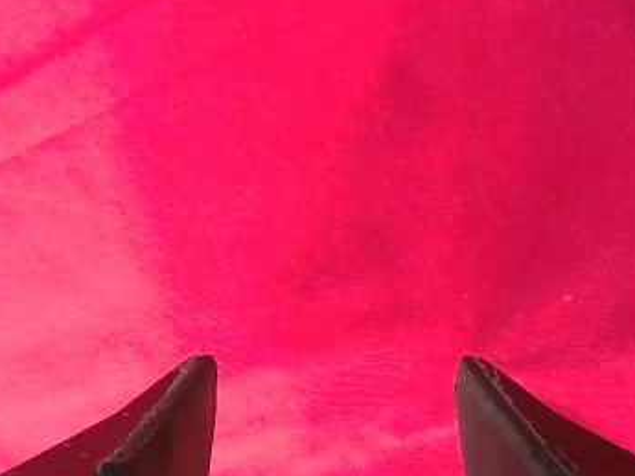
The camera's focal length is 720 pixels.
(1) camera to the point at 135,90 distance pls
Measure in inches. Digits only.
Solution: 5.8
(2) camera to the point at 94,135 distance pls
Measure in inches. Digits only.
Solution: 6.2
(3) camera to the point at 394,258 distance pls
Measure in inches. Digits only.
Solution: 6.0
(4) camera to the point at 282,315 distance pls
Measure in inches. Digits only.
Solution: 6.3
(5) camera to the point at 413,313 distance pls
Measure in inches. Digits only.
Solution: 6.1
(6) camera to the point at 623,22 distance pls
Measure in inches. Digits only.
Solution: 4.9
